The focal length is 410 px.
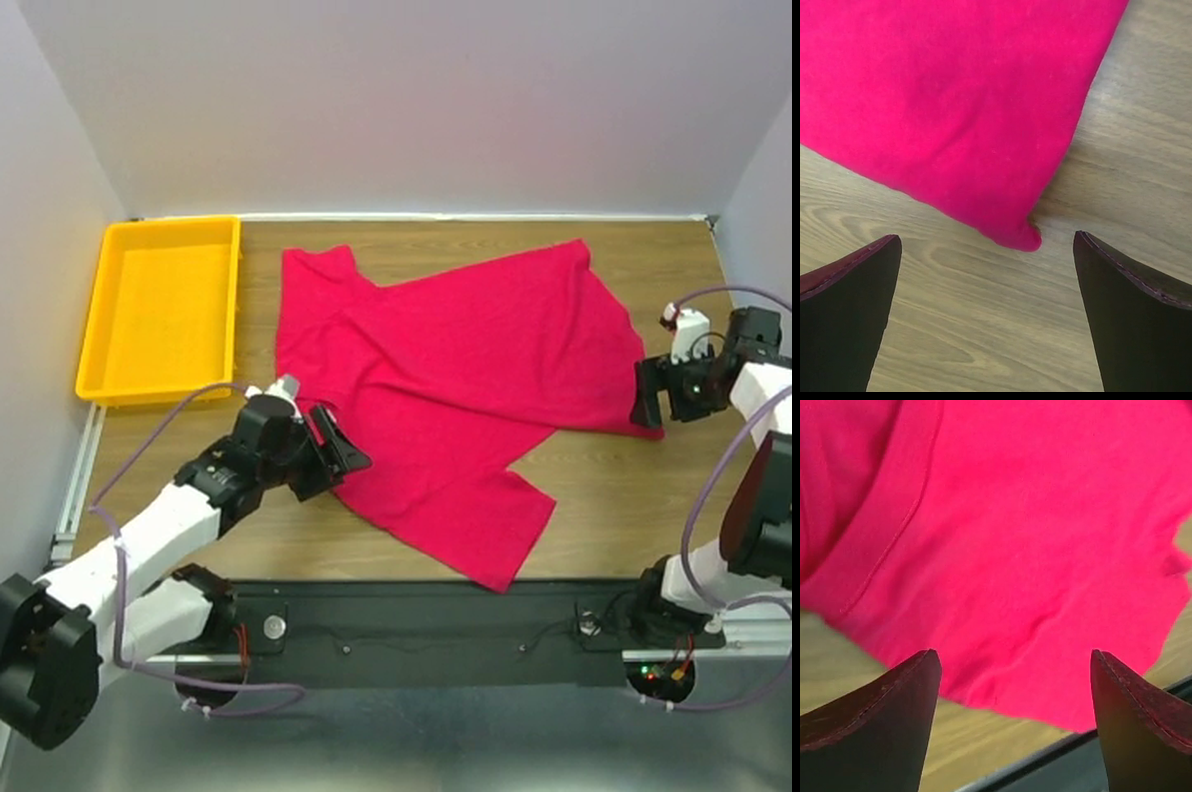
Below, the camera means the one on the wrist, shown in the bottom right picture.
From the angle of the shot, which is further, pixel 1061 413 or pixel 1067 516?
pixel 1067 516

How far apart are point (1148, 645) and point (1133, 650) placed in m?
0.025

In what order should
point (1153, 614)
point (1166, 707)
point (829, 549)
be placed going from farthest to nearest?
point (1153, 614) > point (829, 549) > point (1166, 707)

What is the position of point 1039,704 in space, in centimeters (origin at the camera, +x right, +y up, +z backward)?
(3.0, -7.6, -28.4)

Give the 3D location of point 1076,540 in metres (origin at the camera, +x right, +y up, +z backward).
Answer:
(0.050, 0.034, -0.253)

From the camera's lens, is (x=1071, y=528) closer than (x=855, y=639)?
No

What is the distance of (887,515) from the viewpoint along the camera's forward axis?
169mm

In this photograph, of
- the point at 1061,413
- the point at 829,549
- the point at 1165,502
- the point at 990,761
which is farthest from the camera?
the point at 1165,502

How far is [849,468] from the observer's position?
0.520 ft

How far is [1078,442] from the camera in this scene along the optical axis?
227mm

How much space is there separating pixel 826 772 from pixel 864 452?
12.6 centimetres

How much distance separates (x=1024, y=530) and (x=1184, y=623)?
10.82 inches

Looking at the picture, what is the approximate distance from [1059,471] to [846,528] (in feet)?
0.386

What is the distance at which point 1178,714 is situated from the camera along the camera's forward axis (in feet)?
0.269

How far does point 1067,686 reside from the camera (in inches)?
11.79

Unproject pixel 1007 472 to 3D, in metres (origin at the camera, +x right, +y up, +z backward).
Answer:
(0.006, 0.060, -0.202)

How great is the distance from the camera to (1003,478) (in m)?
0.202

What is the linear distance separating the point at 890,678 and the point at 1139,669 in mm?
309

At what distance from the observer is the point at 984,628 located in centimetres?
22.5

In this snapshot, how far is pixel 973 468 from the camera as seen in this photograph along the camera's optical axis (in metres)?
0.189

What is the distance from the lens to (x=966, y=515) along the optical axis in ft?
0.639

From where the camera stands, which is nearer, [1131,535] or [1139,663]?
[1131,535]

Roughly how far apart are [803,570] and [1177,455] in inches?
10.37
